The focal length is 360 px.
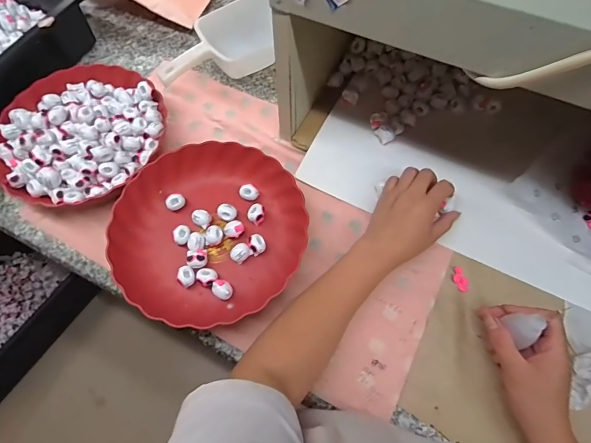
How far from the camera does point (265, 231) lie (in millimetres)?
484

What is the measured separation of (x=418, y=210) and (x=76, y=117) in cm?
48.7

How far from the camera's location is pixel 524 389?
14.24 inches

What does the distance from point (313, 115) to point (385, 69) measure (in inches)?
5.46

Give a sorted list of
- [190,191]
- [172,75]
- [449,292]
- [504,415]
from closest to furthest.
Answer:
[504,415], [449,292], [190,191], [172,75]

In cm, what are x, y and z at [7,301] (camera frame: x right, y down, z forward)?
(-92.0, 25.4, 110.9)

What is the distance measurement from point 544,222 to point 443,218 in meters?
0.121

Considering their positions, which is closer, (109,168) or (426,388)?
(426,388)

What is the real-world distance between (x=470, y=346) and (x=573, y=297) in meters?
0.157

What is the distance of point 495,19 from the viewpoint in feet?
0.896

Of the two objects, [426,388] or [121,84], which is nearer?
[426,388]

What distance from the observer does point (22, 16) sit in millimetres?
623

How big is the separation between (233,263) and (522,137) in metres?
0.455

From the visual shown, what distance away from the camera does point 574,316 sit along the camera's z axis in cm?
43.7

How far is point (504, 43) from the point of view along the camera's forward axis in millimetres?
285

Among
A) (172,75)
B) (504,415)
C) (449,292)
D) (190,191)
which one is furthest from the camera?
(172,75)

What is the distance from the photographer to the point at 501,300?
443 mm

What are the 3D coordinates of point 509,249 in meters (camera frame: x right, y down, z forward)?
(0.288, 0.037, 0.490)

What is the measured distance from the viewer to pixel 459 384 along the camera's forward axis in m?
0.411

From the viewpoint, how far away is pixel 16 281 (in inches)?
44.90

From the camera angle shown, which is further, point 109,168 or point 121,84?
point 121,84

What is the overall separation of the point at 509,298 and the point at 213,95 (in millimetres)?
513

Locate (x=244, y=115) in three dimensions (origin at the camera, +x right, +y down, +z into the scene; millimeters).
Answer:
(-81, -167, 559)
